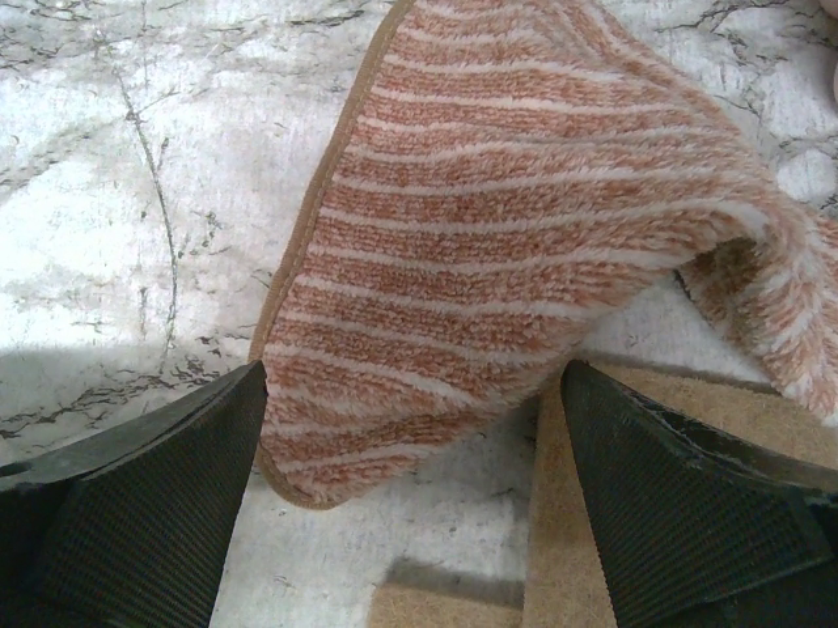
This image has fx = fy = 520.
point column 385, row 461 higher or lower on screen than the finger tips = lower
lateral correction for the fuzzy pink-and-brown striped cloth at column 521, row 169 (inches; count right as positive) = 1.4
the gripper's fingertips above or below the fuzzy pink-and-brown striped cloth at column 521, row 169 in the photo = below
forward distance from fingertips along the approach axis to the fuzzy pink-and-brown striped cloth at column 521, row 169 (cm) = 5.2
